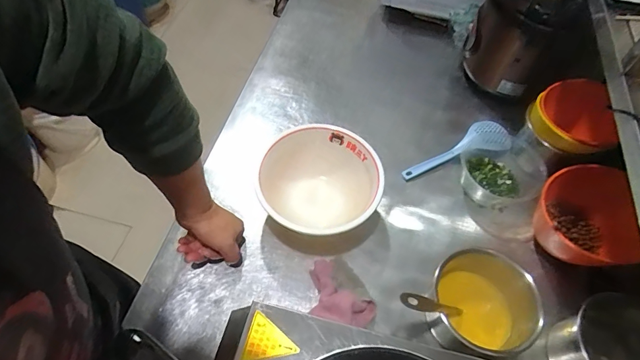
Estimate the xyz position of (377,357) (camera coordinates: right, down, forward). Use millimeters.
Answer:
(64, 197, 434)

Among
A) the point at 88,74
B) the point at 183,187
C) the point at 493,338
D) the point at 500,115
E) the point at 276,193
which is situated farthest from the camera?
the point at 500,115

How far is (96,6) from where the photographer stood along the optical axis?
301 mm

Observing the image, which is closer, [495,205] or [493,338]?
[493,338]

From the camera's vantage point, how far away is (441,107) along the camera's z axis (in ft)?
2.700

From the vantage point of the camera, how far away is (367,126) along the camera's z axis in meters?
0.788

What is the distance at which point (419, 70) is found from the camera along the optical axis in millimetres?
911

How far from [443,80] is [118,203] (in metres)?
1.238

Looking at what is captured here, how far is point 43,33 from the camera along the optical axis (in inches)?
10.71

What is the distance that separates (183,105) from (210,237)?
0.735 ft

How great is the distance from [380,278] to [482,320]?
15.4cm

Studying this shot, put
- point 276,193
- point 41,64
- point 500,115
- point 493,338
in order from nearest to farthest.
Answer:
point 41,64
point 493,338
point 276,193
point 500,115

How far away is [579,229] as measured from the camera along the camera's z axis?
646mm

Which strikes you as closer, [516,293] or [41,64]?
[41,64]

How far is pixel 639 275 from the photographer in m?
0.532

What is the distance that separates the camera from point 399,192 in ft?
2.337

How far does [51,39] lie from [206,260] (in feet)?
1.256

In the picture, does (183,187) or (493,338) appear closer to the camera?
(183,187)

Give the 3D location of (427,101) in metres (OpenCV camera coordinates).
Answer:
(0.230, -0.168, 0.839)

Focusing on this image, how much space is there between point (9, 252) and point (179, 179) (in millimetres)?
251

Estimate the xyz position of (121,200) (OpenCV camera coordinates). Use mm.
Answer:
(-751, 76, 1480)

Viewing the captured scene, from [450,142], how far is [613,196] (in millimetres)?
278

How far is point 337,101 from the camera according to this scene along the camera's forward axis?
2.718 ft
